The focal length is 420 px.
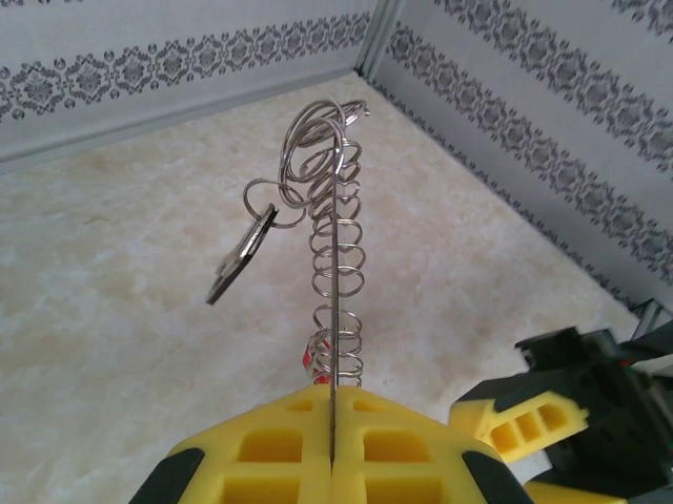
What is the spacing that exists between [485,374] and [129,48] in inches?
25.00

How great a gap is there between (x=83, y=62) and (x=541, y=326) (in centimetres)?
72.1

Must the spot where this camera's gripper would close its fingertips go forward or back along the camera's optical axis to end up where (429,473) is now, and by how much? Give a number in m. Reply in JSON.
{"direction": "back", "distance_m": 0.034}

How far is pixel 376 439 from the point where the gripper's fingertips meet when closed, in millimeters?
23

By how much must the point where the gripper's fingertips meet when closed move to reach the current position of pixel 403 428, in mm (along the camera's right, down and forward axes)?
(12, -4, -22)

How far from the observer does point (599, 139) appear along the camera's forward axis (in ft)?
2.22

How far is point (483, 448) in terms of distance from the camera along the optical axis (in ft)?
0.22

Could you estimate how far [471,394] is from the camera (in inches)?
8.16

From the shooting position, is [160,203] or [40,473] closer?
[40,473]

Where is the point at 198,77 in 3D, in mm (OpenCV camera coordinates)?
(-208, -283, 651)

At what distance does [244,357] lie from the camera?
18.01 inches

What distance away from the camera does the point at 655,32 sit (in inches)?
22.60

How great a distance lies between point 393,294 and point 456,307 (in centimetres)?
9.7

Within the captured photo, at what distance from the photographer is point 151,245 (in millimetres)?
504

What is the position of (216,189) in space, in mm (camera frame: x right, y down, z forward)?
(-160, -93, 583)

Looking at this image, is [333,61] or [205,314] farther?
[333,61]

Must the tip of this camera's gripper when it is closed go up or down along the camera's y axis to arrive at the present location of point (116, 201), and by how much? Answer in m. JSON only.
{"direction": "up", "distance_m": 0.104}

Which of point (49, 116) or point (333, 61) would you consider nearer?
point (49, 116)

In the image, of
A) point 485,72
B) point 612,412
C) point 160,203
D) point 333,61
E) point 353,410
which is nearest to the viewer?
point 353,410

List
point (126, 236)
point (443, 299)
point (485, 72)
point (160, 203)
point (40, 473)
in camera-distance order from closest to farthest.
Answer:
point (40, 473) < point (126, 236) < point (160, 203) < point (443, 299) < point (485, 72)

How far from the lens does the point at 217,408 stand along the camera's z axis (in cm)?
41.9

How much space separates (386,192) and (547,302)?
0.31m

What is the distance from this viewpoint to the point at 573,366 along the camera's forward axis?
0.654 feet

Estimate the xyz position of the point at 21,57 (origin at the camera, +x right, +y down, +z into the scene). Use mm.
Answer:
(-350, -226, 465)

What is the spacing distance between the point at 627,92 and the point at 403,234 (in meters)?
0.41

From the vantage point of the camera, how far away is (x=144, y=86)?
59.8 centimetres

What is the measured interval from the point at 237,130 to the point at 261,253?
0.787ft
